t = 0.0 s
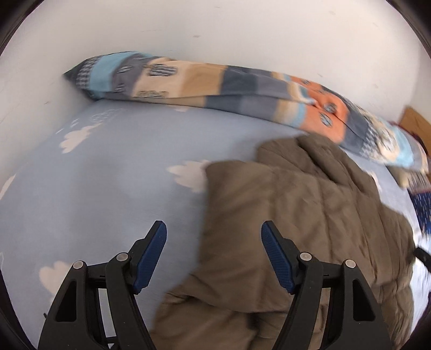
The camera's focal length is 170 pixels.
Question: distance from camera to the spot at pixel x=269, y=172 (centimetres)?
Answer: 21.3 centimeters

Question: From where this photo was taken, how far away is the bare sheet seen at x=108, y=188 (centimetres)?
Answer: 25.0 centimeters

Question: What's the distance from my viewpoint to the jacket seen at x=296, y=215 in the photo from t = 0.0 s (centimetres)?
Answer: 16.1 centimeters

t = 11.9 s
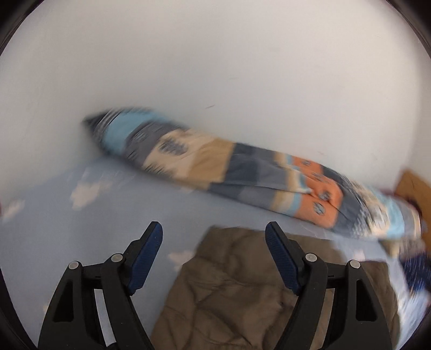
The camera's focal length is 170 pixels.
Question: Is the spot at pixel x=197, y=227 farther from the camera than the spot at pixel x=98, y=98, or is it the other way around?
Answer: the spot at pixel x=98, y=98

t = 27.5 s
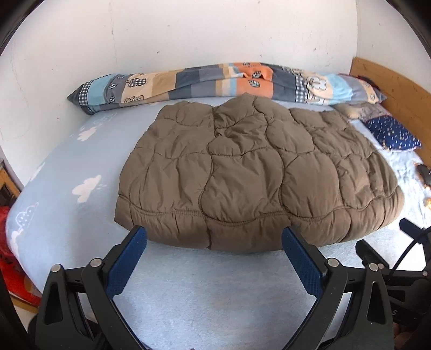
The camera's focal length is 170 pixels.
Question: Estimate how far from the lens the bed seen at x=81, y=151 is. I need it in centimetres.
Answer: 44.7 centimeters

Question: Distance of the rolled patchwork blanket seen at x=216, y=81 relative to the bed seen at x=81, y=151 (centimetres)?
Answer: 62.6 centimeters

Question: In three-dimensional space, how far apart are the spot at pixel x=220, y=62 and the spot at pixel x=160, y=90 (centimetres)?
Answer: 56.8 centimeters

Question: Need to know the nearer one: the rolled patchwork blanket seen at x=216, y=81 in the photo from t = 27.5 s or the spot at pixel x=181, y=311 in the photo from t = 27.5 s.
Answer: the spot at pixel x=181, y=311 in the photo from t = 27.5 s

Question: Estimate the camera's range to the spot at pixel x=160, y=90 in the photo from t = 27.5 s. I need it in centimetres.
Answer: 67.1 centimeters

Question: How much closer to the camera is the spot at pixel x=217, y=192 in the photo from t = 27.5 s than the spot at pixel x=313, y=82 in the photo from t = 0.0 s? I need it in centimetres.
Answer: 46.2 centimeters

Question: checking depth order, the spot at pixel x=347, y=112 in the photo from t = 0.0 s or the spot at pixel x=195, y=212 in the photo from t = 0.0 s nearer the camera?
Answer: the spot at pixel x=195, y=212 in the photo from t = 0.0 s

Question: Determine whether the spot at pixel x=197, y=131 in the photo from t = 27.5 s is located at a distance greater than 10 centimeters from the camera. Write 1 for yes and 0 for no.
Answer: 1

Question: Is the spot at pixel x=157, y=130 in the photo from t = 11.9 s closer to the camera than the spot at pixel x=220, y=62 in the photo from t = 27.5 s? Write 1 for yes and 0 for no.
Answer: 1

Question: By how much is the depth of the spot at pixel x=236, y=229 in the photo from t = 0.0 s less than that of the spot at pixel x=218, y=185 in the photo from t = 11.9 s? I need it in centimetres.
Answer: 39.5 centimeters

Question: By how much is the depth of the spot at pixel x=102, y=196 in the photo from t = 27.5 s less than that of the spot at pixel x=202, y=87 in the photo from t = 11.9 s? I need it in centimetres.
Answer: 59.3 centimeters

